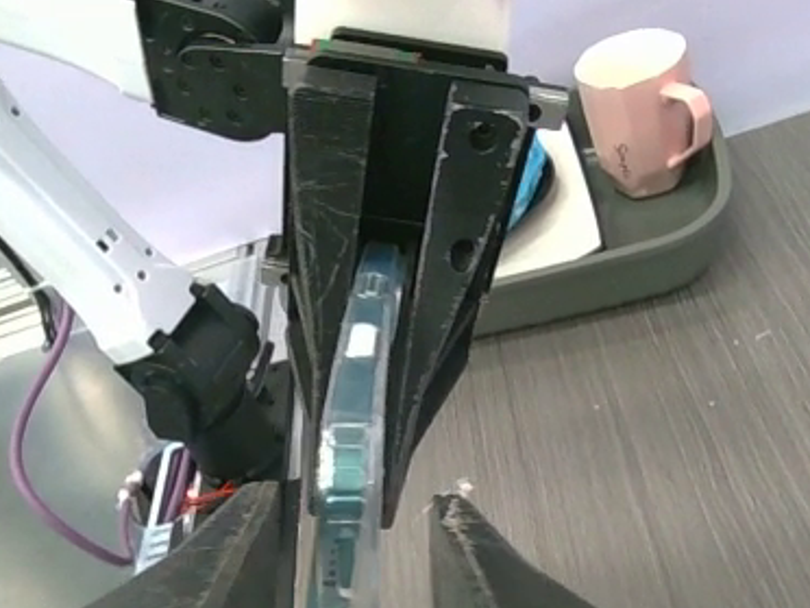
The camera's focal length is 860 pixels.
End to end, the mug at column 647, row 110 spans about 12.4 cm.
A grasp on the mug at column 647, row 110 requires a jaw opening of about 8.8 cm.
